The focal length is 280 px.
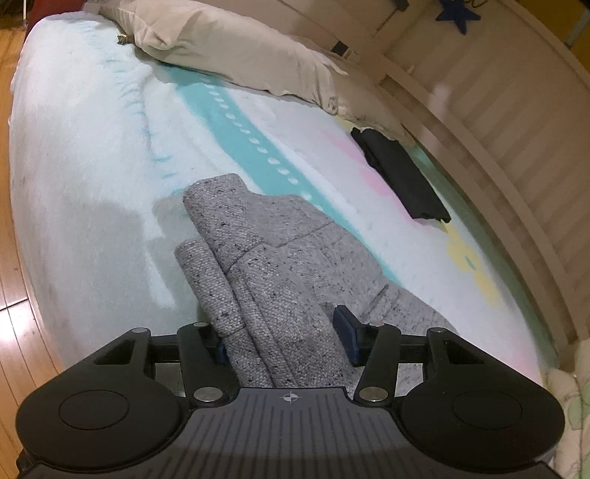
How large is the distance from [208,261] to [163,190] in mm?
87

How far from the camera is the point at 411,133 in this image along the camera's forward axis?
1105mm

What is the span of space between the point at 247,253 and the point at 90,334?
9.0cm

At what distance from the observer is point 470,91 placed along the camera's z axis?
3.049ft

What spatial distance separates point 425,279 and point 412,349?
0.305 meters

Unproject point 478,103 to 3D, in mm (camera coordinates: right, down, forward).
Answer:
(809, -601, 926)

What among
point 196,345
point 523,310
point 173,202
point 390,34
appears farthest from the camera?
point 390,34

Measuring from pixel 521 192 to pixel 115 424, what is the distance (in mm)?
1357

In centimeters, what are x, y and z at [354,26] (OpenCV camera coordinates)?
(24.0, -84.5, 85.0)

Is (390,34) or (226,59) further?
(390,34)

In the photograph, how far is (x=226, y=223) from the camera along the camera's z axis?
143 mm

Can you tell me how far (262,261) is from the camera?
13.6 centimetres

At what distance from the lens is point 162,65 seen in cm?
29.4

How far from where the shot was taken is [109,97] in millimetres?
200

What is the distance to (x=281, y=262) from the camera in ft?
0.476

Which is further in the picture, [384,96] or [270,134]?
[384,96]

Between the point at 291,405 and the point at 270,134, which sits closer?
the point at 291,405

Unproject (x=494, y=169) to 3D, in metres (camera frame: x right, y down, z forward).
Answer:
(0.842, -0.303, 0.930)

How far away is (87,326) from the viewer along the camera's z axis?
102 mm

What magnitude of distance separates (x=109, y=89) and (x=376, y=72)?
4.054ft

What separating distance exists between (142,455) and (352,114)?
2.661 feet

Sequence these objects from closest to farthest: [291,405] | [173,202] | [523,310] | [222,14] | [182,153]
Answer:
1. [291,405]
2. [173,202]
3. [182,153]
4. [222,14]
5. [523,310]

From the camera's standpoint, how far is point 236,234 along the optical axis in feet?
0.461
